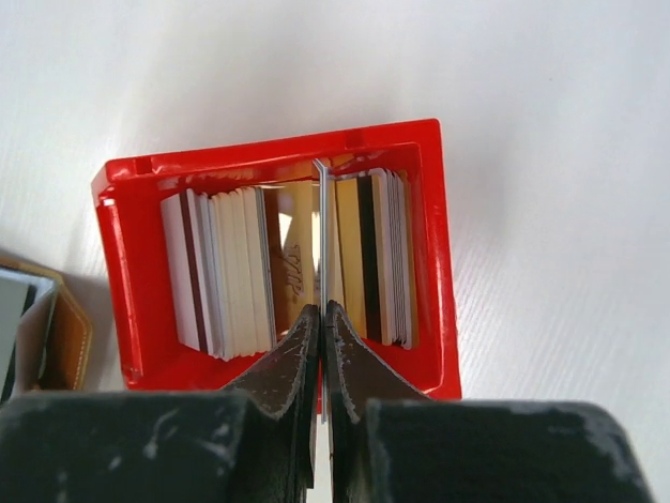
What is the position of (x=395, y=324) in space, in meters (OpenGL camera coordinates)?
(0.029, -0.036, -0.204)

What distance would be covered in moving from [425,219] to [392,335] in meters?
0.061

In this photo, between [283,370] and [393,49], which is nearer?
[283,370]

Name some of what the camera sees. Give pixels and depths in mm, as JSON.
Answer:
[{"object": "credit cards", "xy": [223, 269], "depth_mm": 216}, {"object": "red bin", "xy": [441, 264], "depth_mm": 177}]

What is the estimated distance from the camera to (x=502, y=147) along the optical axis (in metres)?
0.241

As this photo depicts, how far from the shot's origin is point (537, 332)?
0.814 feet

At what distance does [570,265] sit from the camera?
0.244 metres

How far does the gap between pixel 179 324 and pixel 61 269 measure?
0.313 ft

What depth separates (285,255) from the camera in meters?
0.214

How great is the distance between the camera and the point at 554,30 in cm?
23.4

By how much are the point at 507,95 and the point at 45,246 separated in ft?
0.974

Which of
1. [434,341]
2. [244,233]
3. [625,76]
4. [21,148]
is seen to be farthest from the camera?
[21,148]

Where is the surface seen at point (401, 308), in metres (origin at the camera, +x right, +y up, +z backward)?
(0.032, -0.028, -0.204)

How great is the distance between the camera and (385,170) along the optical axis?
7.76 inches

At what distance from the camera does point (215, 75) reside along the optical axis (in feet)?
0.815

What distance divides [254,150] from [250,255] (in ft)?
0.198

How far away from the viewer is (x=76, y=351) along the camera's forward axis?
9.56 inches
